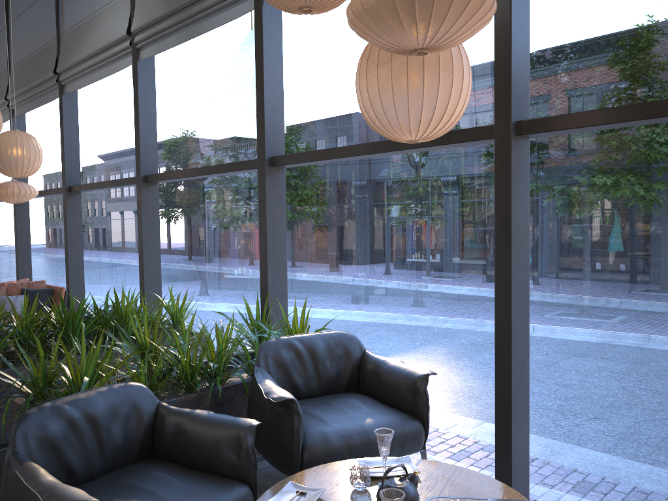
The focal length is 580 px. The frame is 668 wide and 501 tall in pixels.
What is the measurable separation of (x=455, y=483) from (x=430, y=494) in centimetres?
15

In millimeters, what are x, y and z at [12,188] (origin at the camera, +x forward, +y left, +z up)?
(6073, 3373, 654)

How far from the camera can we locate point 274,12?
14.8ft

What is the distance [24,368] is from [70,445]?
1814 millimetres

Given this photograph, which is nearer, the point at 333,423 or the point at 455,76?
the point at 455,76

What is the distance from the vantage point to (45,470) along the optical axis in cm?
226

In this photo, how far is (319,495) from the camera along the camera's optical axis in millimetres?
2282

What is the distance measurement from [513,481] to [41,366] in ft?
8.46

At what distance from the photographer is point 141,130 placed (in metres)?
5.94

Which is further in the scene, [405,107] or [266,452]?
[266,452]

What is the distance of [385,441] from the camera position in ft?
7.75

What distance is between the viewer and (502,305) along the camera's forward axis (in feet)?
10.1

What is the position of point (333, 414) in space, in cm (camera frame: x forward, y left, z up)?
(319, 0, -90)

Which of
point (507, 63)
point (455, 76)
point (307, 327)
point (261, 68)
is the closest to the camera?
point (455, 76)

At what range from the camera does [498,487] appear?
2365mm

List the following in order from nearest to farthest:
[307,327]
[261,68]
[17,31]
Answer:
[307,327] → [261,68] → [17,31]

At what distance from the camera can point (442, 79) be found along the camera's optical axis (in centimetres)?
215

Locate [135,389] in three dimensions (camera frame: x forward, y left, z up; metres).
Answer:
(2.90, 1.00, -0.70)

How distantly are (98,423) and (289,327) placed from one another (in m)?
1.57

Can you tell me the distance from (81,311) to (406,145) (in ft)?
9.53

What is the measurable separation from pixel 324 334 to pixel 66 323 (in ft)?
6.97

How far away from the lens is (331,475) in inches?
98.6

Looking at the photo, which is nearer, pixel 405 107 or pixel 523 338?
pixel 405 107
